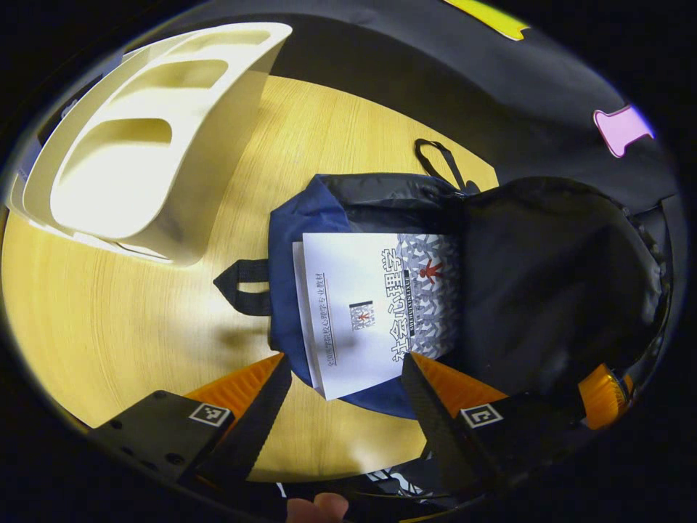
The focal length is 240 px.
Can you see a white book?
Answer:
Yes.
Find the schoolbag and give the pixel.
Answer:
[292, 234]
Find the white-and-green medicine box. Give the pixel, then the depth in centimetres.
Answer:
White-and-green medicine box not found.
